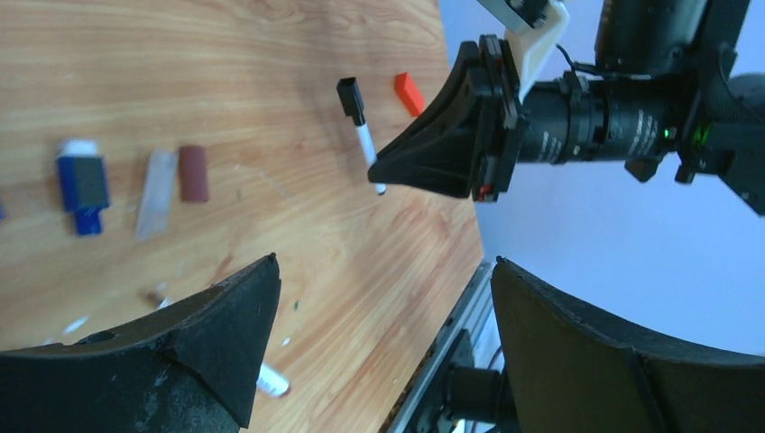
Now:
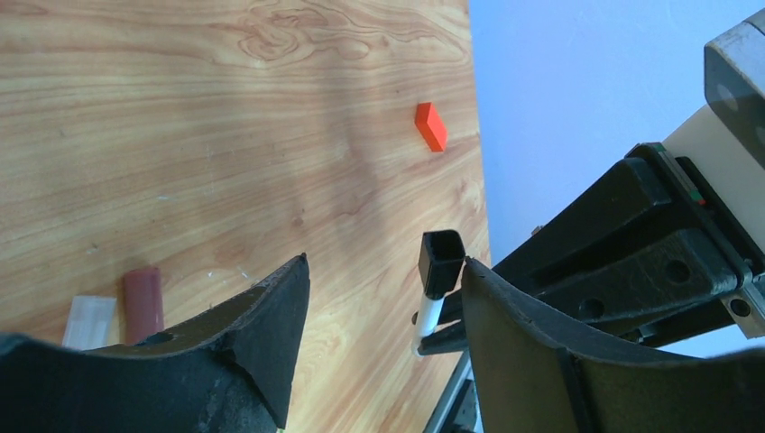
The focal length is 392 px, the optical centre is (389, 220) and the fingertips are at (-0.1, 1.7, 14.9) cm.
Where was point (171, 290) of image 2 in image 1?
[212, 170]
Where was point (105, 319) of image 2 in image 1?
[172, 170]
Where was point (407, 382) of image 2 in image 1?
[403, 309]
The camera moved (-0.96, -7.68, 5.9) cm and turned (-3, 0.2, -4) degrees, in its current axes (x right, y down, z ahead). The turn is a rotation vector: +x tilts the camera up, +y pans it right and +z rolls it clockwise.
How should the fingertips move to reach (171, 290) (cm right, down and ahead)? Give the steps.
Match in image 1: (212, 170)
Lens distortion: small
Without the rotation = (212, 170) rotated by (3, -0.2, 4) degrees = (213, 136)
Shift in y = 136 - 290 = -154 px
Pixels from centre = 136 - 220 = -84 px
Depth = (focal length · move down - pixels from centre · move ahead) / shift = (392 · (-7.68) - (-84) · 5.9) / (-154) = (-3010.56 - (-495.6)) / (-154) = -2514.96 / (-154) = 16.3 cm
Right of the camera = (x - centre x) · depth / focal length = (171 - 389) · 16.3 / 392 = -9.1 cm
Down from the camera = (y - centre y) · depth / focal length = (290 - 220) · 16.3 / 392 = 2.9 cm
From the fingertips = (right, down, depth) - fingertips = (-9.1, 2.9, 16.3) - (-0.1, 1.7, 14.9) = (-9.0, 1.2, 1.4) cm
If I closed now, would that point be between the fingertips? no
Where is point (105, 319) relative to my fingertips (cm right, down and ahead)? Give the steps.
Match in image 1: (172, 170)
Lens distortion: small
Without the rotation = (172, 170) rotated by (3, -0.2, 4) degrees = (173, 134)
Shift in y = 134 - 319 = -185 px
Pixels from centre = 134 - 220 = -86 px
Depth = (focal length · move down - pixels from centre · move ahead) / shift = (392 · (-7.68) - (-86) · 5.9) / (-185) = (-3010.56 - (-507.4)) / (-185) = -2503.16 / (-185) = 13.5 cm
Right of the camera = (x - centre x) · depth / focal length = (105 - 389) · 13.5 / 392 = -9.8 cm
Down from the camera = (y - centre y) · depth / focal length = (319 - 220) · 13.5 / 392 = 3.4 cm
From the fingertips = (right, down, depth) - fingertips = (-9.8, 3.4, 13.5) - (-0.1, 1.7, 14.9) = (-9.7, 1.7, -1.4) cm
If I closed now, would that point be between the fingertips? no
